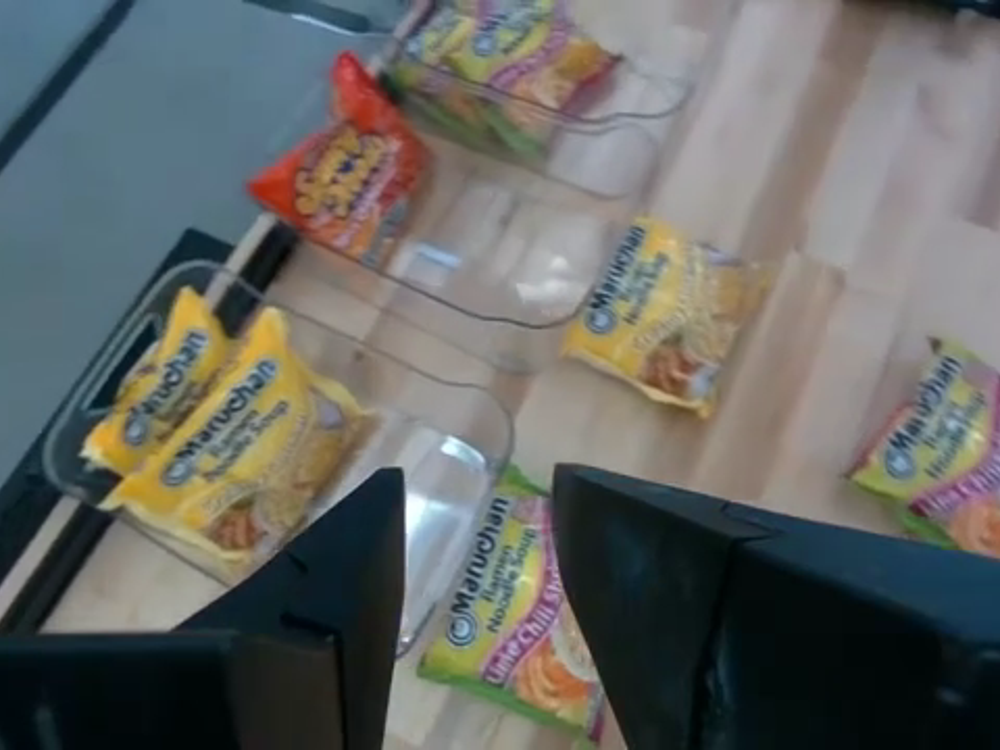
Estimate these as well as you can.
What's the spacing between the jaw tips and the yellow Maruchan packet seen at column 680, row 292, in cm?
Close to 41.7 centimetres.
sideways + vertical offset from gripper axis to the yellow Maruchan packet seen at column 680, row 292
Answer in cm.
It's 17.7 centimetres to the right and 4.8 centimetres down in the gripper's frame.
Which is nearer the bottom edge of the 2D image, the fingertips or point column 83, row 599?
Point column 83, row 599 is nearer the bottom of the 2D image than the fingertips.
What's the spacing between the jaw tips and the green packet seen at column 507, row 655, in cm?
Close to 33.6 centimetres.
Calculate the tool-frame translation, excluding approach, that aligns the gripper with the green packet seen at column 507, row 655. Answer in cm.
The alignment correction needed for the green packet seen at column 507, row 655 in the gripper's frame is 4.5 centimetres to the right and 24.0 centimetres down.
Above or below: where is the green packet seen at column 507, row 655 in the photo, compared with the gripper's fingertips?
The green packet seen at column 507, row 655 appears below the gripper's fingertips in the photo.
